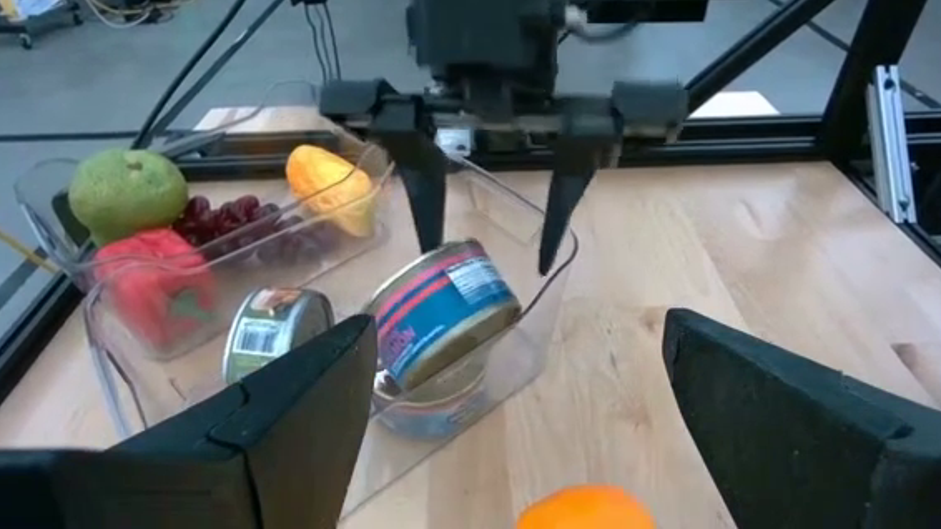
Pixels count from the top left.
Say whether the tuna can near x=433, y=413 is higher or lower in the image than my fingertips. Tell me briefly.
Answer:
The tuna can near x=433, y=413 is lower in the image.
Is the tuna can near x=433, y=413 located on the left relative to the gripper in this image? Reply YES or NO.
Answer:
YES.
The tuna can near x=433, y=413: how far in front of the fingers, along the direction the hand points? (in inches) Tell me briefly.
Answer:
6.6 inches forward.
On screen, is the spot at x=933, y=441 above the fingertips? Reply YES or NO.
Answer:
NO.
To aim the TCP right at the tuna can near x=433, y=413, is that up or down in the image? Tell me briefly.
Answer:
Down, in the camera frame.
